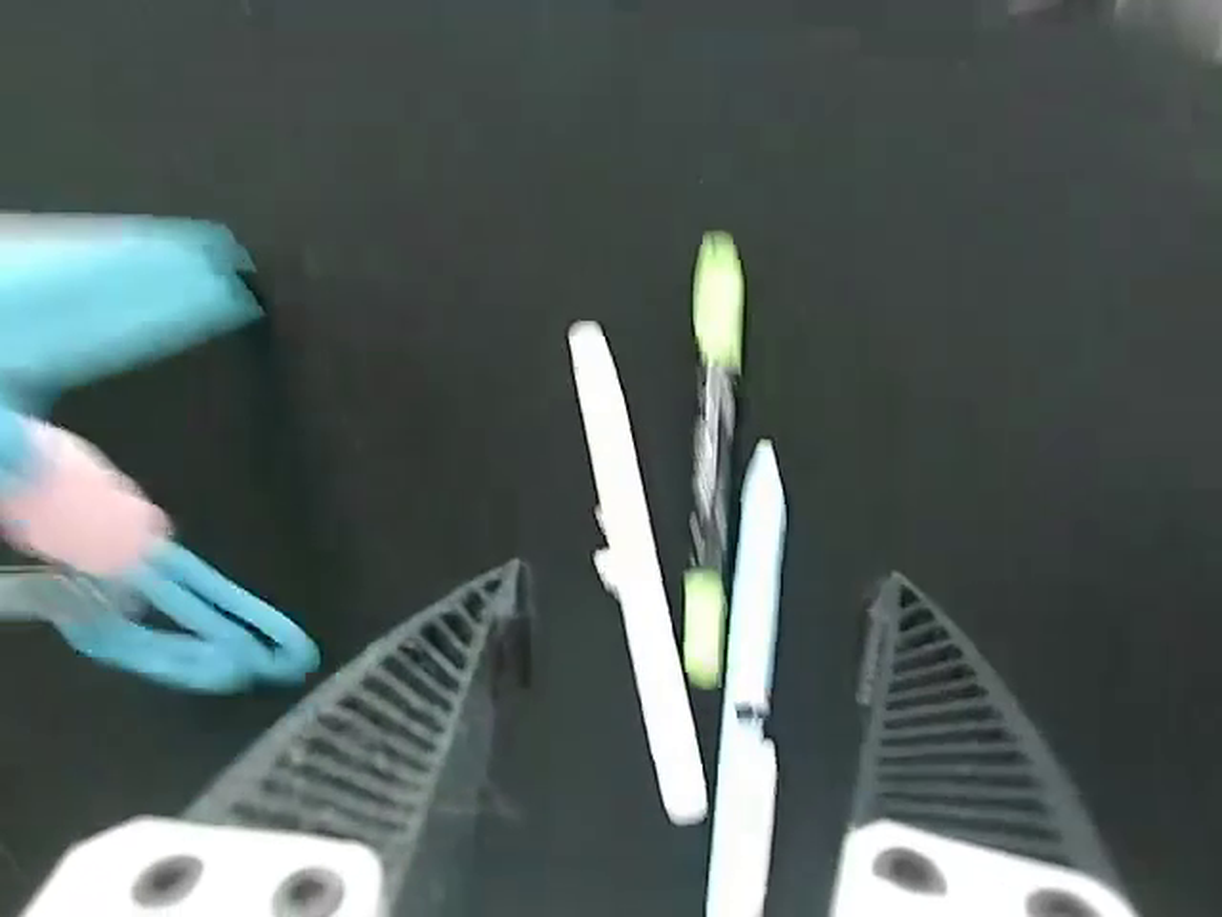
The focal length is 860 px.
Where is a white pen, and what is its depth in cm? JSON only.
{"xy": [631, 595], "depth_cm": 24.2}
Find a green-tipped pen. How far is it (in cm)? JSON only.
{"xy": [716, 316], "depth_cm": 26.5}
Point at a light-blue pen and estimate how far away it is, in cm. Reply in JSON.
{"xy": [758, 554], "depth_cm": 24.4}
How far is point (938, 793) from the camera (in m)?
0.083
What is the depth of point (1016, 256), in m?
0.287
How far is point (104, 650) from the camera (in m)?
0.202
